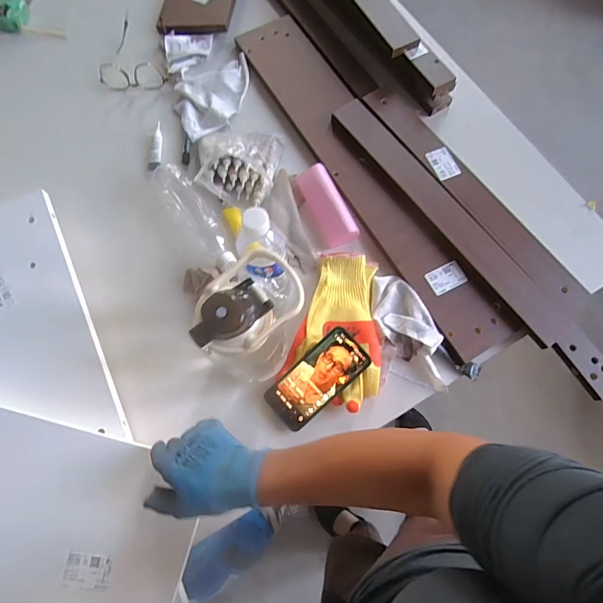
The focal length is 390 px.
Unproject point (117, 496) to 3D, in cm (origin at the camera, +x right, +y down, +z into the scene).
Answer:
(-24.3, 25.7, 50.7)

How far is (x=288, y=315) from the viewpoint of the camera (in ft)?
1.357

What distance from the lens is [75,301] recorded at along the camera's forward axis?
616mm

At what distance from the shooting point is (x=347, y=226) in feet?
2.171

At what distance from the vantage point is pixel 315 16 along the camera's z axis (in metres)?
0.855

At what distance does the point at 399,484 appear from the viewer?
0.367 metres

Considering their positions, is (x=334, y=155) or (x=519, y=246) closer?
(x=519, y=246)

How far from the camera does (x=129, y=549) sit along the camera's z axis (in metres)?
0.486

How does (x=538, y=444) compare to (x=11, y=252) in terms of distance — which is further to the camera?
(x=538, y=444)

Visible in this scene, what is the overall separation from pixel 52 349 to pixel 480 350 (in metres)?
0.663

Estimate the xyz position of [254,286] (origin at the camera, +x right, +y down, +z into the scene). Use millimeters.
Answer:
(-52, -17, 426)

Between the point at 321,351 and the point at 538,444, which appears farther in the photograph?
the point at 538,444

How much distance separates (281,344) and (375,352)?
0.479 ft

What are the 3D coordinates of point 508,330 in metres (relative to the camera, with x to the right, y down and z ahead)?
(0.331, 0.047, 0.617)

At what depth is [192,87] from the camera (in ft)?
2.562

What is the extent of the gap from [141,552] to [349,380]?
13.66 inches

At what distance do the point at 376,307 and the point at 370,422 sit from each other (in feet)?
0.601

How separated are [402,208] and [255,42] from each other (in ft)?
1.634

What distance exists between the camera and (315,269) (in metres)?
0.667

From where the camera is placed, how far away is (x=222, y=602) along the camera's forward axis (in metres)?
1.143

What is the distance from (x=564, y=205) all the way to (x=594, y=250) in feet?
0.326

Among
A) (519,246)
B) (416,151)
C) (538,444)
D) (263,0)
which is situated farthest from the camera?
(538,444)

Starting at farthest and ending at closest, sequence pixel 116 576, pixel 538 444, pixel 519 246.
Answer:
pixel 538 444
pixel 519 246
pixel 116 576
